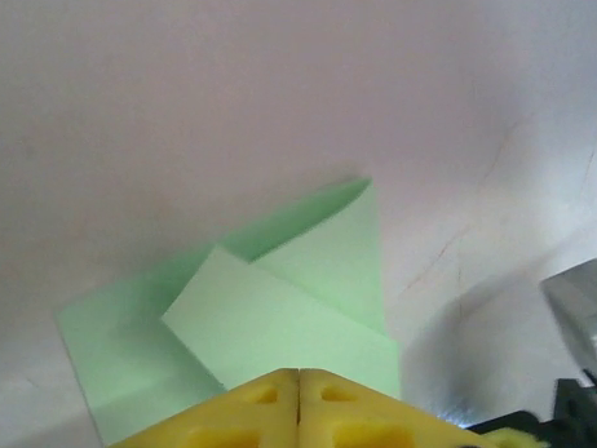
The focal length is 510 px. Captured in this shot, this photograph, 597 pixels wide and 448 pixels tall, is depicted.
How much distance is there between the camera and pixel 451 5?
0.569ft

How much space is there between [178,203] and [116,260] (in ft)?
0.063

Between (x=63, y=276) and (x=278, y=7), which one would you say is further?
(x=278, y=7)

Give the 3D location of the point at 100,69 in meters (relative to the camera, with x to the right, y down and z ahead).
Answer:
(-0.040, -0.031, 0.101)

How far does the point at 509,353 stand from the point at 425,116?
0.513 feet

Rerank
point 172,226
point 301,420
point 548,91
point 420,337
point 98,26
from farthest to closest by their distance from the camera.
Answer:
point 548,91 > point 420,337 > point 172,226 > point 98,26 > point 301,420

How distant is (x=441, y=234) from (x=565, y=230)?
128 mm

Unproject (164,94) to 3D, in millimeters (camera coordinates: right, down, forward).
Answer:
(-30, -29, 111)

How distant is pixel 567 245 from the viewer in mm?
296

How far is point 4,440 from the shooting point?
10.5 centimetres

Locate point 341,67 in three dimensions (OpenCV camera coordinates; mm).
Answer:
(12, -45, 145)

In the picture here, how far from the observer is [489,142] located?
21.0 cm

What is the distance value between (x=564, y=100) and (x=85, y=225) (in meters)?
0.236

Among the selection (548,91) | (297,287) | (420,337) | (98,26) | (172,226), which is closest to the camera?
(98,26)

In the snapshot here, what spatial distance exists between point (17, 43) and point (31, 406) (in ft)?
0.242

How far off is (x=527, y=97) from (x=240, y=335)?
0.555 feet

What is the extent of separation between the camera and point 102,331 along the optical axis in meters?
0.114

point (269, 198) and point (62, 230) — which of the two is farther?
point (269, 198)

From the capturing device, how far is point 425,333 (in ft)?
0.687

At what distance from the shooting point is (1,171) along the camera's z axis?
0.093m

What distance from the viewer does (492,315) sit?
248 millimetres

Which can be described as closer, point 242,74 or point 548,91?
point 242,74

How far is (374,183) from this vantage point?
16.7 cm
